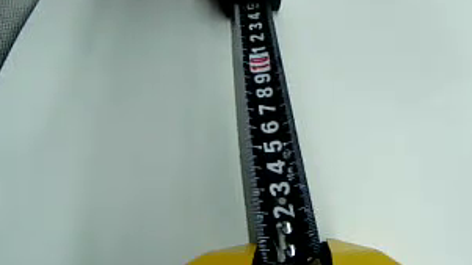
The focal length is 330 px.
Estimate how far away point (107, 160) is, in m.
0.155
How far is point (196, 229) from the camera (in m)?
0.133
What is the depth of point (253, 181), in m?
0.126
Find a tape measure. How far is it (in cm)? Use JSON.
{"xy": [278, 198], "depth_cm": 12.2}
